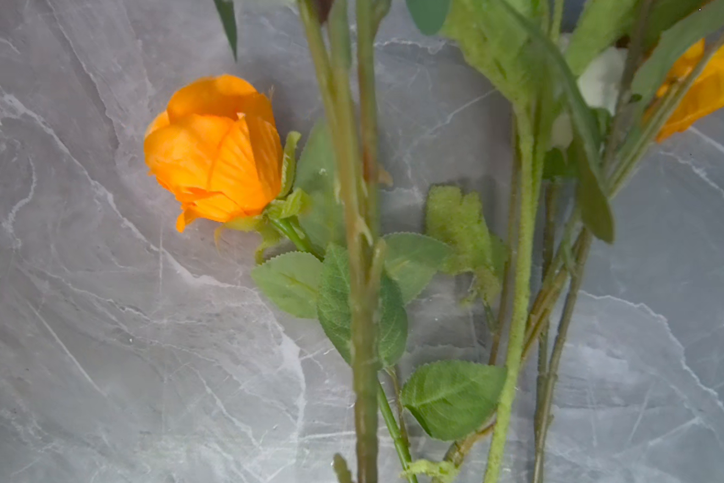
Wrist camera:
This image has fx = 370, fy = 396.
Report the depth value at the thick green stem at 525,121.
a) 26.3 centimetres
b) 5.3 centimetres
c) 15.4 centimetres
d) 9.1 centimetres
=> c
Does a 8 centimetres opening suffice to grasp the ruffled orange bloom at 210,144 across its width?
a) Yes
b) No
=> a
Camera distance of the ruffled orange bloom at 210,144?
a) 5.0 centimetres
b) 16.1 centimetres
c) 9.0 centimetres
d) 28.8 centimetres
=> b
